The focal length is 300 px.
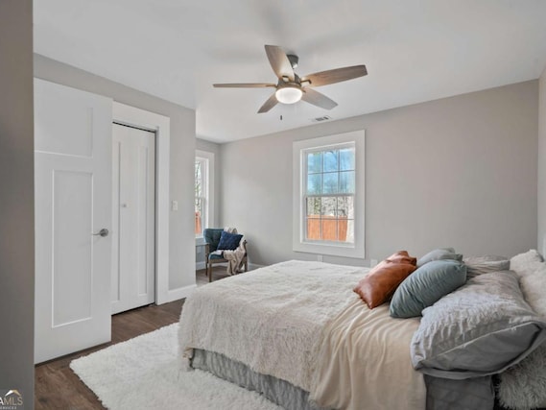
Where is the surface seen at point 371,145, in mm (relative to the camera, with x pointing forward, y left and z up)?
(4059, -1353, 814)

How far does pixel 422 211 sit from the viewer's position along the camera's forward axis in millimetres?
3676

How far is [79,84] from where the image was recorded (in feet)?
8.99

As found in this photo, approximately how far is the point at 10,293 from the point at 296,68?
2.67 meters

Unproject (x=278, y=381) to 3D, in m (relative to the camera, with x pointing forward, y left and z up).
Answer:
(1.69, -0.03, -1.01)

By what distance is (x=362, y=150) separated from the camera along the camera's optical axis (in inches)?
163

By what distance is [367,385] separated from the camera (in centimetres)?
129

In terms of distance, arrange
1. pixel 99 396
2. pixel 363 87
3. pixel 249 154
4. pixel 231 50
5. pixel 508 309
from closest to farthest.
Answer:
pixel 508 309
pixel 99 396
pixel 231 50
pixel 363 87
pixel 249 154

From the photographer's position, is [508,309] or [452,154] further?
[452,154]

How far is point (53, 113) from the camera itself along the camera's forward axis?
229cm

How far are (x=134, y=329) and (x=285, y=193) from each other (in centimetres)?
298

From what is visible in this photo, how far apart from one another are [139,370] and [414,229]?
3.30 m

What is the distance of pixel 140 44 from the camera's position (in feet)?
7.66

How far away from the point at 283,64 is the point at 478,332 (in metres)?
1.96

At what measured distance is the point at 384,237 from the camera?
3.97 m

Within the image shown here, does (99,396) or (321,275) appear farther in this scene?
(321,275)

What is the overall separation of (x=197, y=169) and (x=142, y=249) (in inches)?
98.0

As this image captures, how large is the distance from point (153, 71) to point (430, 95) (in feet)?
9.92

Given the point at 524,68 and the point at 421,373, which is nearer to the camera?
the point at 421,373

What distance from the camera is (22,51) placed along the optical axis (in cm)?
65

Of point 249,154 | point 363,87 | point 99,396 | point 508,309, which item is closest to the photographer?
point 508,309

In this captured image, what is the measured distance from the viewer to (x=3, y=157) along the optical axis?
24.3 inches

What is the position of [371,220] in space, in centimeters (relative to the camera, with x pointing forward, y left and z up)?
(408, -136, -21)
